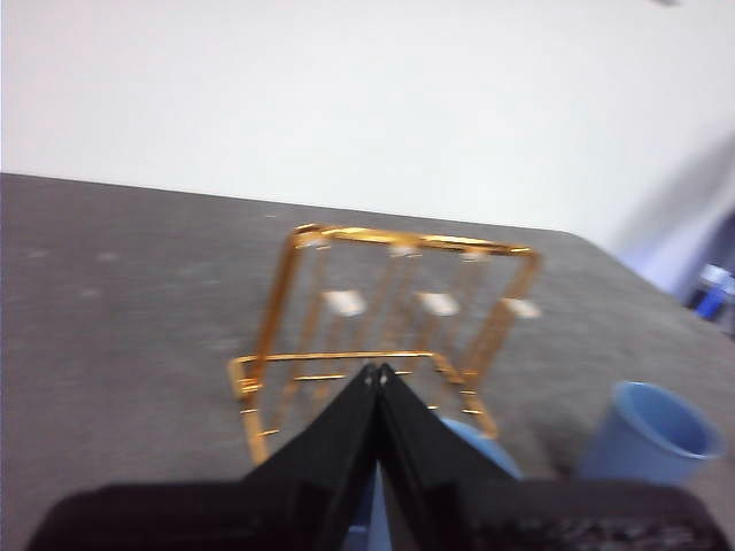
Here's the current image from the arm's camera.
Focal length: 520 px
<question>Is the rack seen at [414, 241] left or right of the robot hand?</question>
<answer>right</answer>
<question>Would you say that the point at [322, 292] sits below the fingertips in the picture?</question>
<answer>no</answer>
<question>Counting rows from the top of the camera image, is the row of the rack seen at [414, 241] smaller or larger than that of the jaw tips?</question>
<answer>smaller</answer>
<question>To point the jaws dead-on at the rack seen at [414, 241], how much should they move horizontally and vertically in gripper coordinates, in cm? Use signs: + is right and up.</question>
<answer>(2.8, -3.9)</answer>
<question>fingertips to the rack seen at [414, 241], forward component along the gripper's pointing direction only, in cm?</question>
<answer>25.5</answer>
